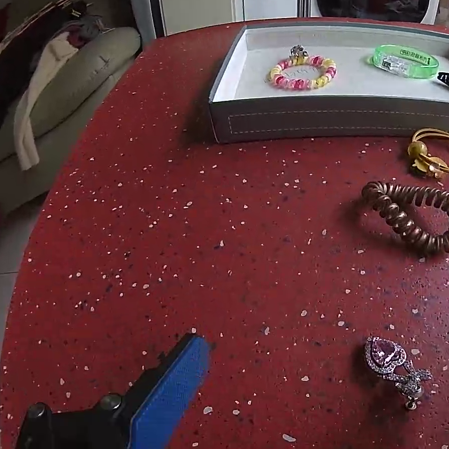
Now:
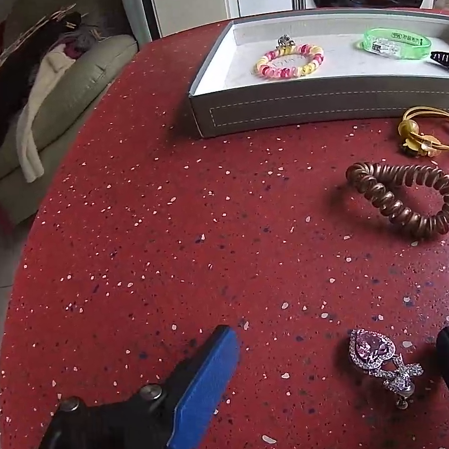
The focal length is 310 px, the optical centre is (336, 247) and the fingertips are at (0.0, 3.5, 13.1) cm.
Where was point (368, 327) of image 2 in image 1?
[381, 335]
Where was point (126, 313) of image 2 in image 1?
[142, 314]
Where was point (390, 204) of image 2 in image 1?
[402, 223]
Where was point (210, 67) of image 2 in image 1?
[226, 73]
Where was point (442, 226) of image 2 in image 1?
[448, 245]
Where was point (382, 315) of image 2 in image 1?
[393, 325]
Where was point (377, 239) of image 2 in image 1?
[388, 254]
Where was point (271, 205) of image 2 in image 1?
[289, 217]
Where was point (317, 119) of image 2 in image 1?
[331, 133]
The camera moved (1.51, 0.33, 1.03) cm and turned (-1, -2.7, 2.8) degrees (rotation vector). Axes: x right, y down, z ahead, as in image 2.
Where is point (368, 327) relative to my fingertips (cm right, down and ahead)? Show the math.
In image 1: (381, 335)
Lens distortion: small
Corrected for the turn = (381, 335) rotated by (1, 2.7, -2.8) degrees = (400, 327)
Parallax in x = 400 - 368 = 32 px
Pixels from centre = 400 - 336 = 64 px
Depth = (focal length · move right - pixels from centre · move ahead) / parallax = (310 · 1.51 - 64 · 1.03) / 32 = (468.1 - 65.92) / 32 = 402.18 / 32 = 12.6 cm
Right of the camera = (x - centre x) · depth / focal length = (368 - 336) · 12.6 / 310 = 1.3 cm
Down from the camera = (y - centre y) · depth / focal length = (327 - 247) · 12.6 / 310 = 3.3 cm
From the fingertips = (right, down, depth) - fingertips = (1.3, 3.3, 12.6) - (0.0, 3.5, 13.1) = (1.3, -0.2, -0.5) cm
Between the fingers? yes
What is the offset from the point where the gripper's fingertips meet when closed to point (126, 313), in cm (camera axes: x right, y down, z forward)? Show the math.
In image 1: (142, 314)
Lens distortion: too large to triangulate
Estimated depth ≈ 12.7 cm
Right of the camera ≈ -10.5 cm
Down from the camera ≈ 3.3 cm
From the fingertips = (right, down, depth) - fingertips = (-10.5, 3.3, 12.7) - (0.0, 3.5, 13.1) = (-10.5, -0.2, -0.4) cm
Between the fingers? no
